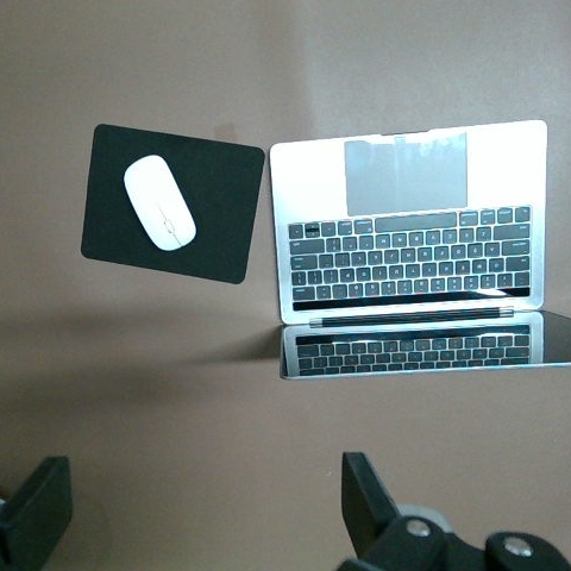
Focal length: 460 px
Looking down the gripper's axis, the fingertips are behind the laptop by 37 cm.
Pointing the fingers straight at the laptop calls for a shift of 21 cm right and 10 cm up.
